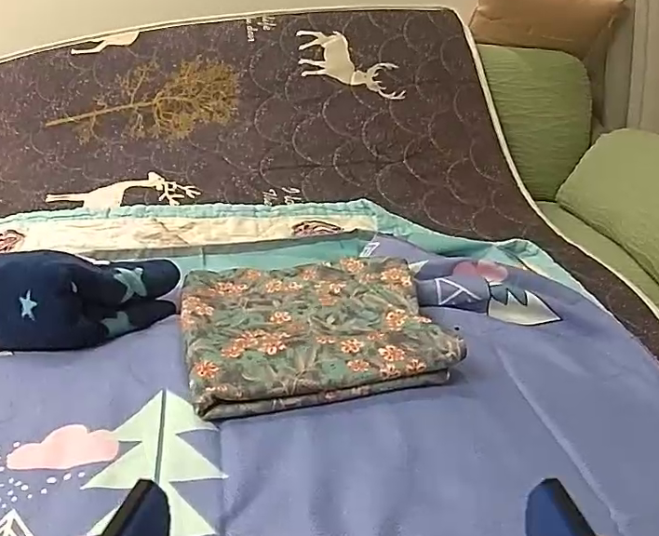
Distance from camera to the rolled navy star-print fleece garment seen at (33,298): does it exceed 22 centimetres?
yep
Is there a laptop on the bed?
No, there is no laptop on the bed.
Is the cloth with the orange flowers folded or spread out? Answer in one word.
Folded
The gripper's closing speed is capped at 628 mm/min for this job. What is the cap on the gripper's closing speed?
The gripper's closing speed is capped at 628 mm/min.
the spot at pixel (332,416) or the folded floral garment seen at (312,326) nearer to camera
Closer: the spot at pixel (332,416)
How far into the scene is the purple bedsheet seen at (344,479), counting from the camera? In cm, please.
It's roughly 34.1 centimetres from the lens.
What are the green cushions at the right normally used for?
They are normally used for leaning or resting on comfortably.
